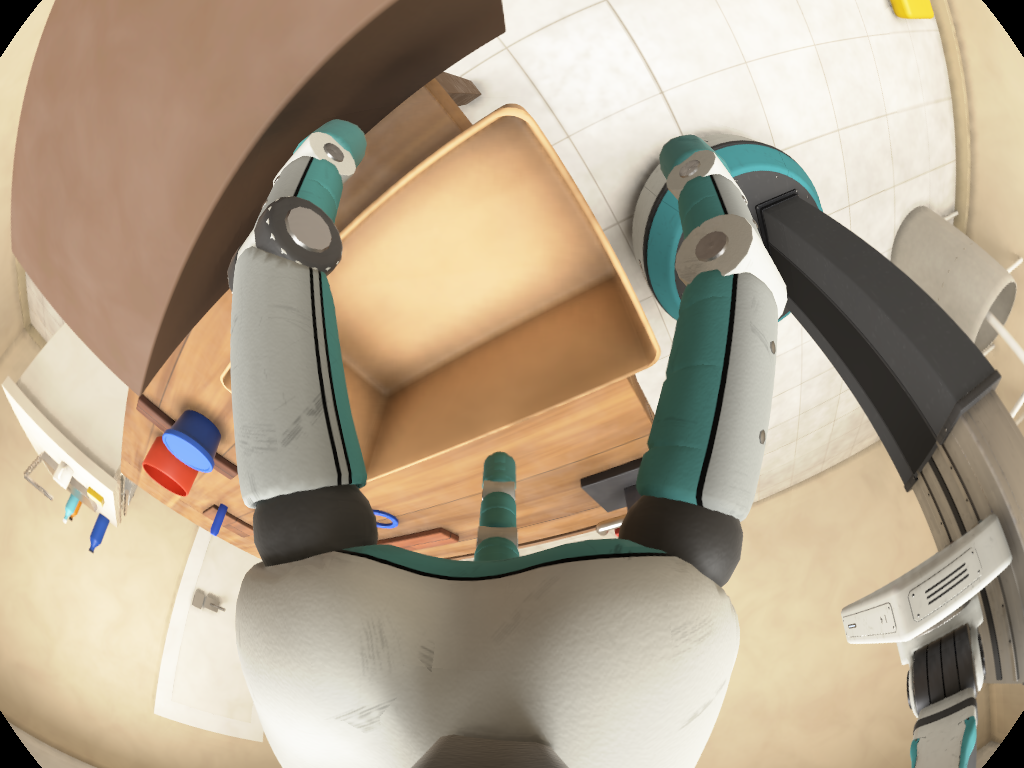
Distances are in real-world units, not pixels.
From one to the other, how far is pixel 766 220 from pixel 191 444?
3.913ft

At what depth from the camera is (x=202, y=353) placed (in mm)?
315

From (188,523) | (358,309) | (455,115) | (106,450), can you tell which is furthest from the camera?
(188,523)

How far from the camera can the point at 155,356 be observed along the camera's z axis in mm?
133

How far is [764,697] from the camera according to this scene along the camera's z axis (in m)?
1.413

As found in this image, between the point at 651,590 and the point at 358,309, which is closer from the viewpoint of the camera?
the point at 651,590

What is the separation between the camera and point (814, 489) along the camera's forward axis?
212.7 centimetres

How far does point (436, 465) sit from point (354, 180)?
1.127 ft

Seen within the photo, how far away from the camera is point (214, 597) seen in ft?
6.184

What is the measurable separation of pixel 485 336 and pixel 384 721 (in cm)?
27.1

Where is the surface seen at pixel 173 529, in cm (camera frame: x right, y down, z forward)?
(-278.4, 119.7, 191.8)

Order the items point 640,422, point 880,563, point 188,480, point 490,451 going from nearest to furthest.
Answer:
point 640,422
point 490,451
point 188,480
point 880,563

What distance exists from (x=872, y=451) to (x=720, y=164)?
3.484 metres

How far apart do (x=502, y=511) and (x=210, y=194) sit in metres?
0.173

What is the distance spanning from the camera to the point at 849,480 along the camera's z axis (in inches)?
76.80

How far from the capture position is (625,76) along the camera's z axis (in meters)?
0.680

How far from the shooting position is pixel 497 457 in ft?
0.648

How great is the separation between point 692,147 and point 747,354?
0.223 ft

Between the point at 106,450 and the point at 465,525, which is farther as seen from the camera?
the point at 106,450

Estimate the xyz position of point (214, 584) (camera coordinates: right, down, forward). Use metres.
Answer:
(-2.402, 1.619, 1.943)

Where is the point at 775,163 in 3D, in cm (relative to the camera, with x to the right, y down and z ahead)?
(63.0, -52.7, 60.2)

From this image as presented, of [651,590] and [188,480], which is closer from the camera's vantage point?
[651,590]

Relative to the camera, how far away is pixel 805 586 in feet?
5.755
